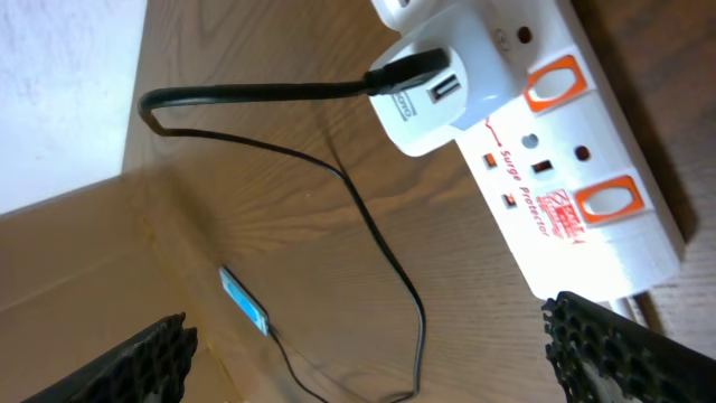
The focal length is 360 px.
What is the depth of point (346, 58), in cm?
25.2
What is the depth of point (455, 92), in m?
0.140
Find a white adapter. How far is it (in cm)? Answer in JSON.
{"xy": [426, 113], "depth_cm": 15.3}
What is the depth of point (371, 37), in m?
0.229
